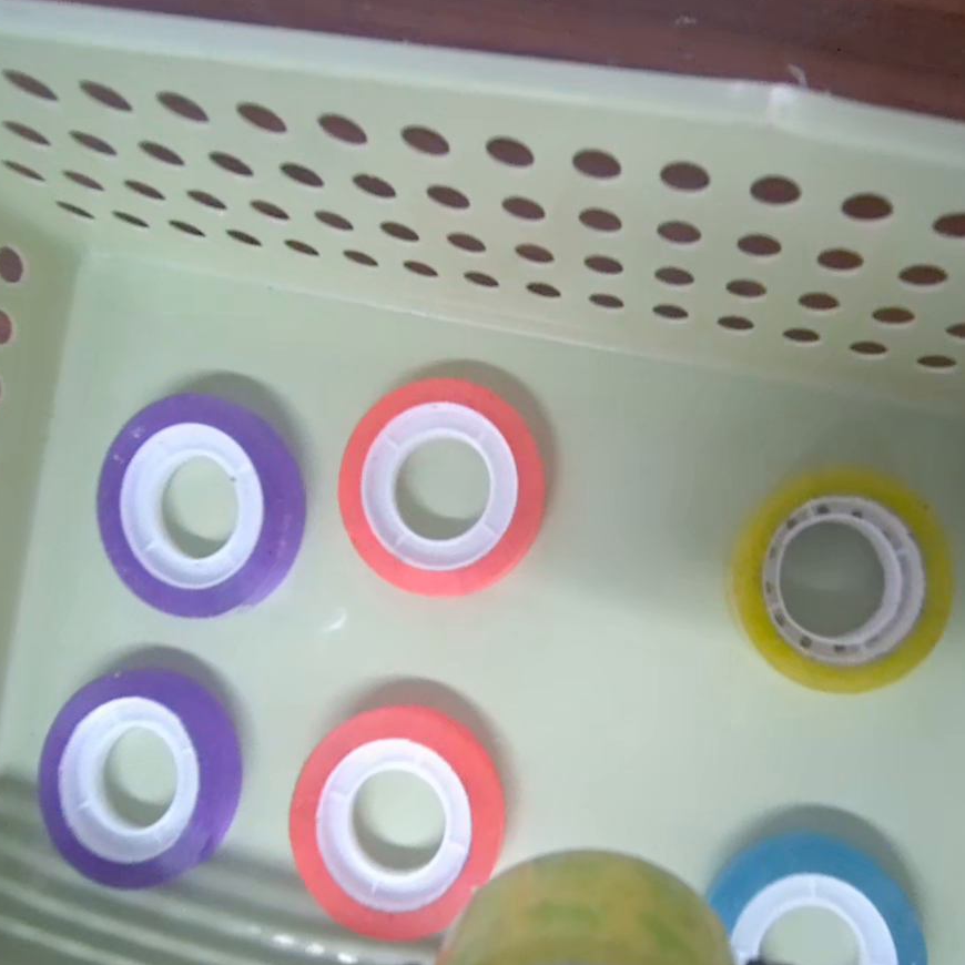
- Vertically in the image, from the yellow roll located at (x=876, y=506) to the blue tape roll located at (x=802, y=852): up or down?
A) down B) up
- A
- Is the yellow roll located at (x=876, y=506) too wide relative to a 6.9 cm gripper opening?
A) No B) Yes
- A
